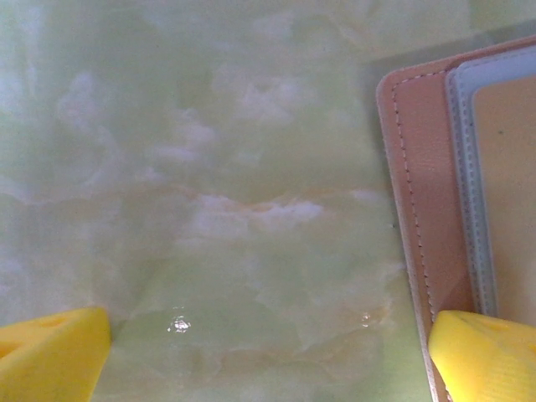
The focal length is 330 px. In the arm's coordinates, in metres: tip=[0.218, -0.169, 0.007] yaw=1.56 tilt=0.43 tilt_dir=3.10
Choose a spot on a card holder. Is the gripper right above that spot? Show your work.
Card holder: at (420, 110)
Going straight down, the gripper lands at: (271, 303)
Error right in the picture ≈ 0.037 m
Error up in the picture ≈ 0.054 m
Picture right, in the arm's axes = (cos(yaw), sin(yaw)) = (cos(1.56), sin(1.56)) = (0.011, 1.000)
Picture up, in the arm's axes = (-sin(yaw), cos(yaw)) = (-1.000, 0.011)
Move = error right · picture right + error up · picture up = 0.037 · (0.011, 1.000) + 0.054 · (-1.000, 0.011) = (-0.054, 0.038) m
Target = tip + move = (0.218, -0.169) + (-0.054, 0.038) = (0.164, -0.131) m
Length of the move = √((-0.054)² + 0.038²) = 0.066 m
Lined up (within 0.02 m)? 0.066 ≥ 0.02, so no
